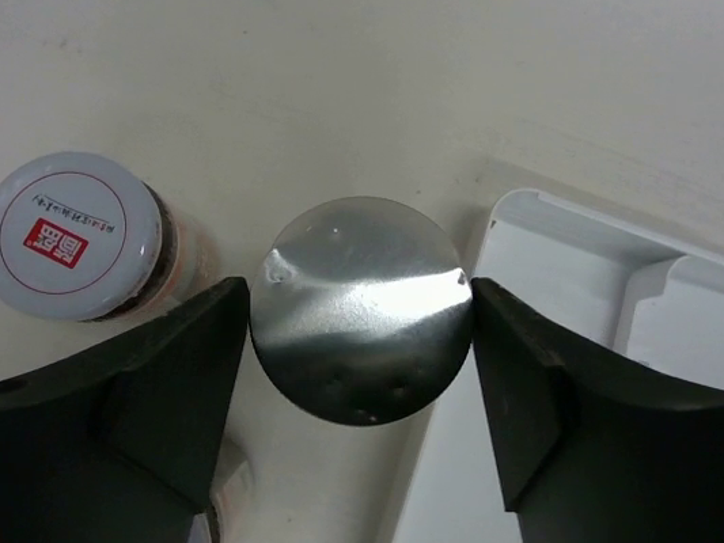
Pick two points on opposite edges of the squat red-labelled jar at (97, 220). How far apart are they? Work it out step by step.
Physical size ≈ 5.9 cm
Edges: (97, 155), (97, 319)
Size in pixels = 319 - 155 = 164 px
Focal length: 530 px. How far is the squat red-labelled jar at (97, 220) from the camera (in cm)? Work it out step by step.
Depth = focal length · physical size / size in pixels = 530 · 5.9 / 164 = 19.1 cm
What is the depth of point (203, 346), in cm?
11.3
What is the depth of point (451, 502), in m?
0.261
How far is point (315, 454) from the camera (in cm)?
26.4
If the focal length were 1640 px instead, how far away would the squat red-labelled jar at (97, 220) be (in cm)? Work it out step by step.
Depth = focal length · physical size / size in pixels = 1640 · 5.9 / 164 = 59.0 cm
